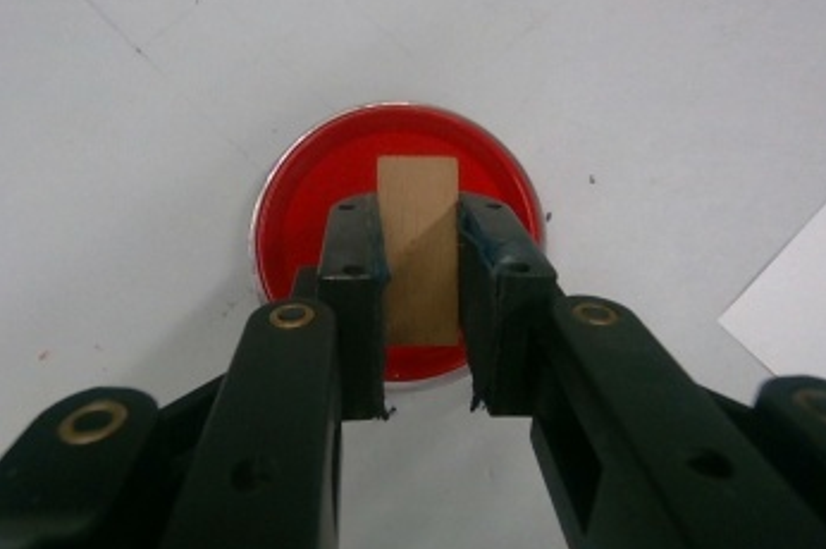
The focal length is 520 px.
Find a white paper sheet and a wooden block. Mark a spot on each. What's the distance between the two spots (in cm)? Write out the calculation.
White paper sheet: pixel (808, 318), depth ≈ 14.8 cm
Wooden block: pixel (418, 180), depth ≈ 10.4 cm
Gap in the image plane ≈ 11.9 cm
Depth gap = 14.8 - 10.4 = 4.4 cm
Straight-line distance = sqrt(gap in the image plane^2 + depth gap^2) = sqrt(11.9^2 + 4.4^2) = 12.7 cm
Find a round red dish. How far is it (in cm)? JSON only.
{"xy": [323, 173], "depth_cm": 14.3}
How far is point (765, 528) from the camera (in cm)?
4.5
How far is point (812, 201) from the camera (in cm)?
15.4
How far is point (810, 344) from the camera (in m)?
0.15
